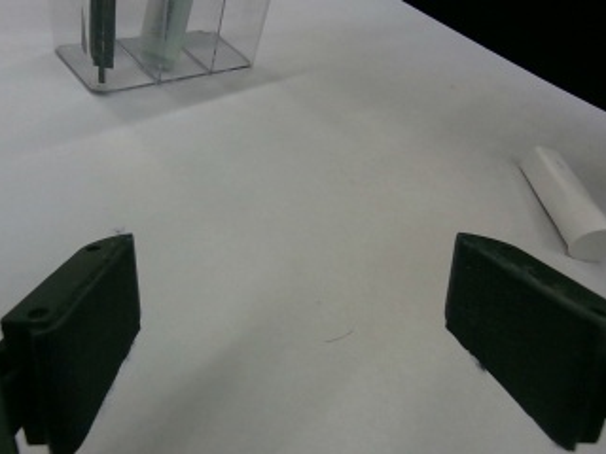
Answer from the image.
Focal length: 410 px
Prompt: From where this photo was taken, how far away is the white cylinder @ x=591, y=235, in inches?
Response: 9.3in

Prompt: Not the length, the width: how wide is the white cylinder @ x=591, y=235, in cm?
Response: 2.7cm

